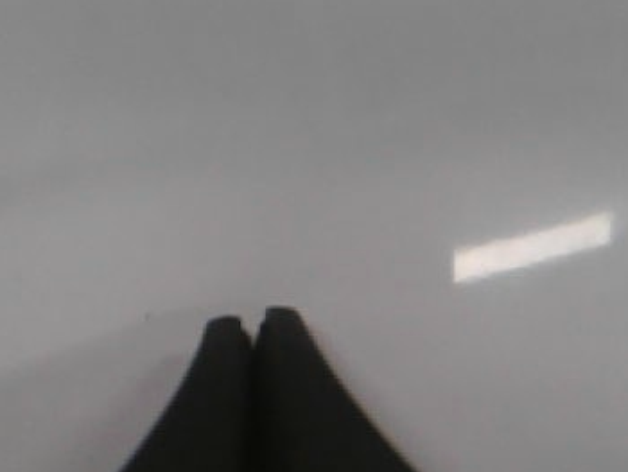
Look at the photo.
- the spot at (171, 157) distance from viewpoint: 15 cm
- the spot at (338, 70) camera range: 15 cm
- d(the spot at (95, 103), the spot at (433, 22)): 6 cm
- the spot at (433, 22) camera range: 15 cm
